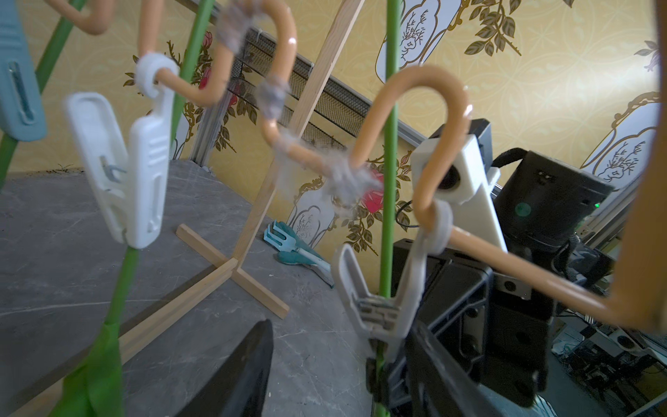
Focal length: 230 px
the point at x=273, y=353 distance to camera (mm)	388
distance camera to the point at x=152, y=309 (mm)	345
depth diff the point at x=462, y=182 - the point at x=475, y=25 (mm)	-426
